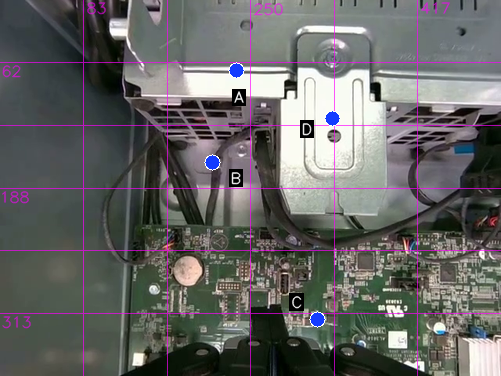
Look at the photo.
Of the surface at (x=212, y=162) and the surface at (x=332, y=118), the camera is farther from the surface at (x=212, y=162).
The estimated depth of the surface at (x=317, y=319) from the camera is 0.21m.
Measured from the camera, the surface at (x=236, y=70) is 0.14m away.
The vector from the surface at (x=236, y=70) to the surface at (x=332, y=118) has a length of 0.05m.
